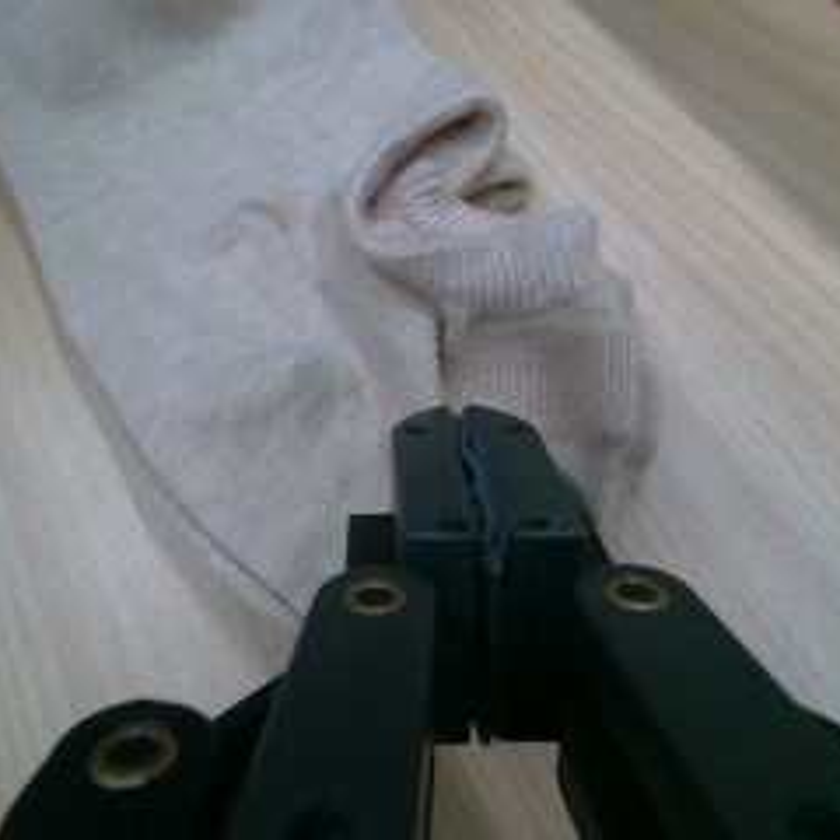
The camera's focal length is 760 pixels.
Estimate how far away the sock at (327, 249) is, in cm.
13.5
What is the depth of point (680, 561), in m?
0.111
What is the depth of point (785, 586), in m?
0.108
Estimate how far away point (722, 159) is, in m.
0.141
